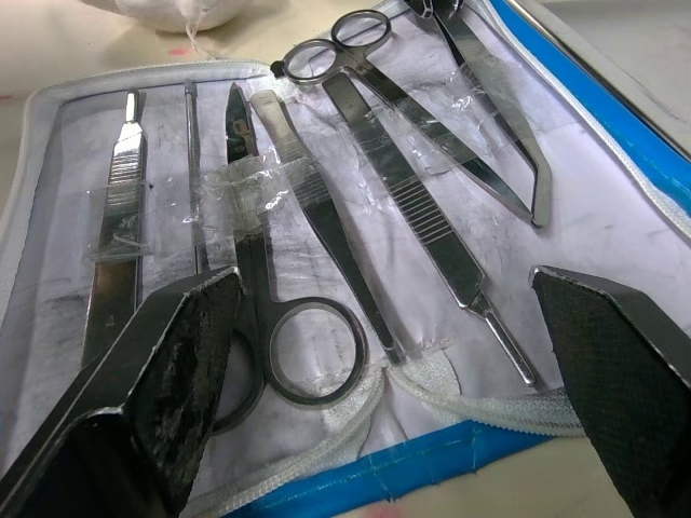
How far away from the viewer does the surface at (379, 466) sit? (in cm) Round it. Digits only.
8
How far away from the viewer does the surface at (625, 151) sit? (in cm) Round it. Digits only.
11
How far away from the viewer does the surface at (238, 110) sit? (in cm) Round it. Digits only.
15
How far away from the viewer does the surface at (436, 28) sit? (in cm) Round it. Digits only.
17
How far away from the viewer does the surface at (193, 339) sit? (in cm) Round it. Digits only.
7
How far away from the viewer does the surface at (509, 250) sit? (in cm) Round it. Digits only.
11
